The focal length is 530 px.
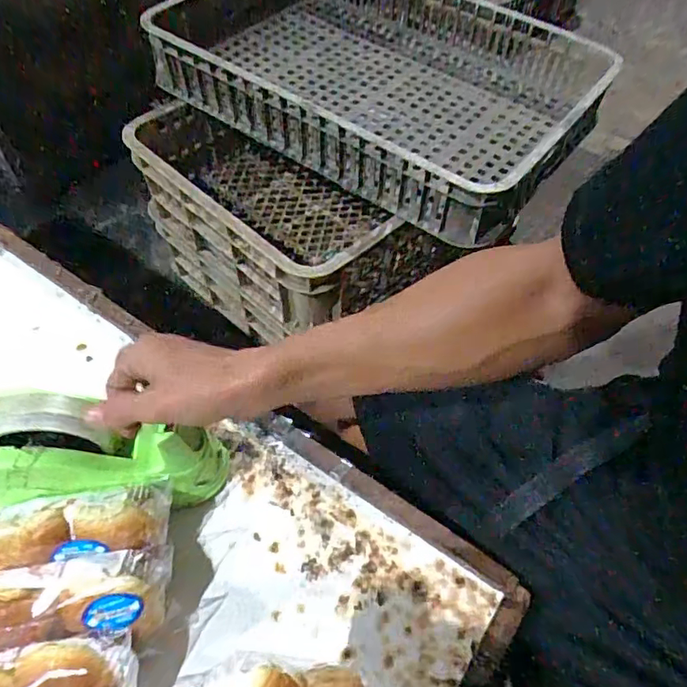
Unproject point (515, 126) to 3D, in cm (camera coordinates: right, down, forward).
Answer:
(26.0, -32.6, 80.7)

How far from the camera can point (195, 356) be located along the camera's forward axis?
0.362m

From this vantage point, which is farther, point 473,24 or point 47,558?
point 473,24

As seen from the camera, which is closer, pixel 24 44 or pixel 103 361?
pixel 103 361

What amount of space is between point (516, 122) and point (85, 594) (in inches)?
31.79

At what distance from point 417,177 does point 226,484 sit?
16.15 inches

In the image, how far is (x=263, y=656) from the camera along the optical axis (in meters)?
0.397

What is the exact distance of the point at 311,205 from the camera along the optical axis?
3.025 feet

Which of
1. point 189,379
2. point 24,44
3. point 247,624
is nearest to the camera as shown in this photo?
point 189,379

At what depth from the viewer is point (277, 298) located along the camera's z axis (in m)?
0.742

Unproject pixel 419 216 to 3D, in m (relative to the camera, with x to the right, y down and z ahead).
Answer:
(0.098, -0.162, 0.683)

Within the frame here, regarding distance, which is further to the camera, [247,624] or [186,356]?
[247,624]

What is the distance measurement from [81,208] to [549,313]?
996 millimetres

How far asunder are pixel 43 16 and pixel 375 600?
91.7 cm

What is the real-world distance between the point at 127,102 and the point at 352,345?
78.4cm

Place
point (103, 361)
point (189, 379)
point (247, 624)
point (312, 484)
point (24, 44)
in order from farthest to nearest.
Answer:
point (24, 44) → point (103, 361) → point (312, 484) → point (247, 624) → point (189, 379)

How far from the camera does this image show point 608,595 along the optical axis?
0.383 metres

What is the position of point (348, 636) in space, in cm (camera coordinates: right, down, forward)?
(0.4, 23.2, 40.5)

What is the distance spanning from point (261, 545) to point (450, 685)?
7.25 inches

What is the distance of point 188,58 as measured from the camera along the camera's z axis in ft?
2.577

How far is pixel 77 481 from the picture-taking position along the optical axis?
1.317ft

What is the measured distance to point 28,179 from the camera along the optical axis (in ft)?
3.400

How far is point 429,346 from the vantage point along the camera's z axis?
35.5cm
